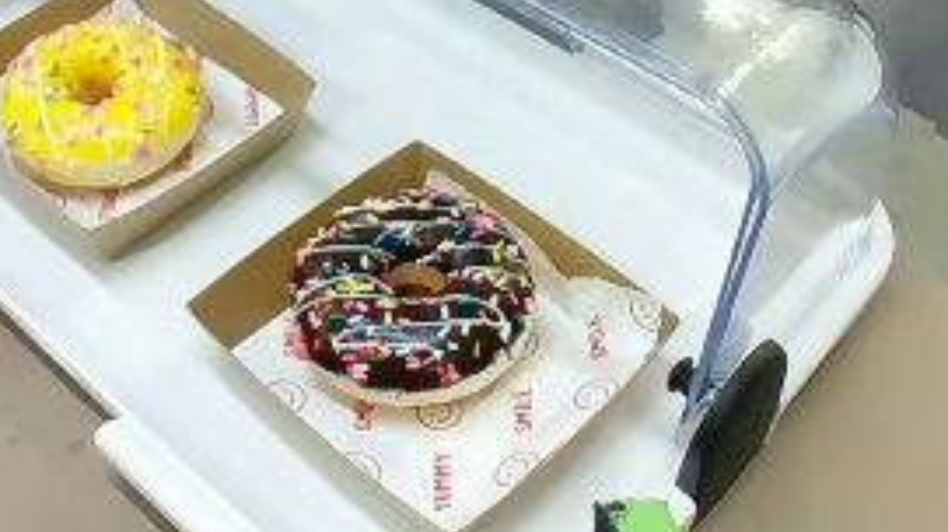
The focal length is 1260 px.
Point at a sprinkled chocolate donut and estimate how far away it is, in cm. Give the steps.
Location: (411, 288)
Endpoints: (292, 295), (533, 295)
Size in pixels = 533 − 292 = 241 px
Actual size ≈ 9.1 cm
Distance from the camera = focal length × actual size ÷ size in pixels = 1260 × 9.1 ÷ 241 = 47.6 cm
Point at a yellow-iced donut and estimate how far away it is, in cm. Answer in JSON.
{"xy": [99, 110], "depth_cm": 55.7}
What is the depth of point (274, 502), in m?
0.450
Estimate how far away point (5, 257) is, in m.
0.535
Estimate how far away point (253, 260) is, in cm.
49.3
